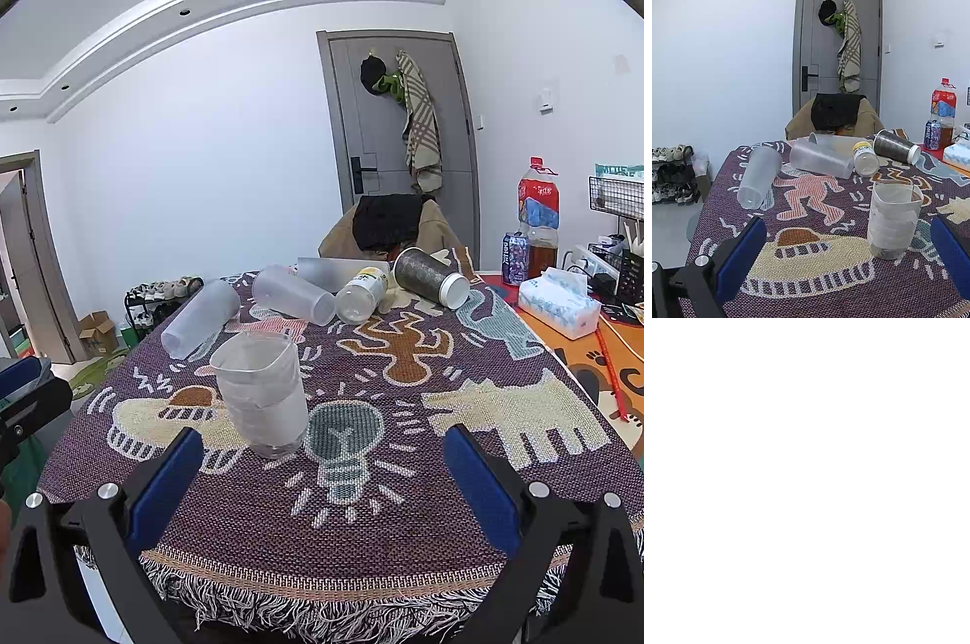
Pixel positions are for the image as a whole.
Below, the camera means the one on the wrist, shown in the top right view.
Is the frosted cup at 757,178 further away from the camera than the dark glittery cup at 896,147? nope
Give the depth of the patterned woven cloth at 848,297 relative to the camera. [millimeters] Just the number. 206
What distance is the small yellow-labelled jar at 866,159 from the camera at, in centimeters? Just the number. 50.3
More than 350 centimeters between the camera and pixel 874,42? nope
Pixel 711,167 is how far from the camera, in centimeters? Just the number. 192.1
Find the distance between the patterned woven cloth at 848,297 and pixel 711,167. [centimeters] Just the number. 201.9
